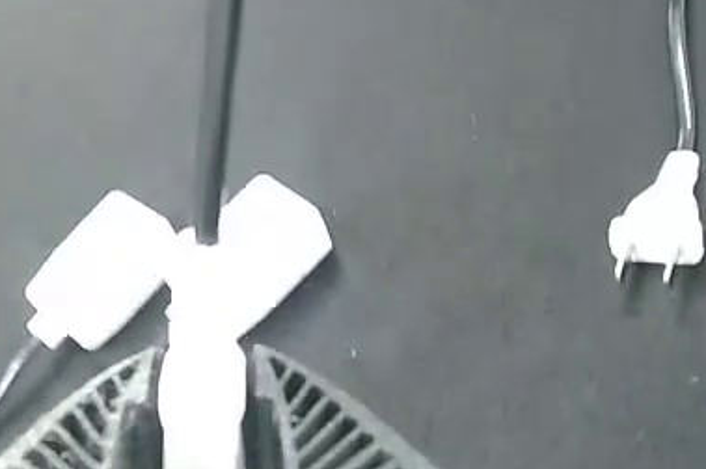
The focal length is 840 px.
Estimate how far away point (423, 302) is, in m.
0.26
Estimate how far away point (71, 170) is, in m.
0.34
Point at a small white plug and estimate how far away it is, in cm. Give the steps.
Pixel: (658, 229)
Edge pixels: (614, 218), (700, 214)
Size in pixels = sqrt((700 - 614)^2 + (218 - 214)^2) = 86 px
True size: about 2.4 cm
Distance from the camera = focal length * true size / size in pixels = 840 * 2.4 / 86 = 23.4 cm
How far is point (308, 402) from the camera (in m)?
0.12
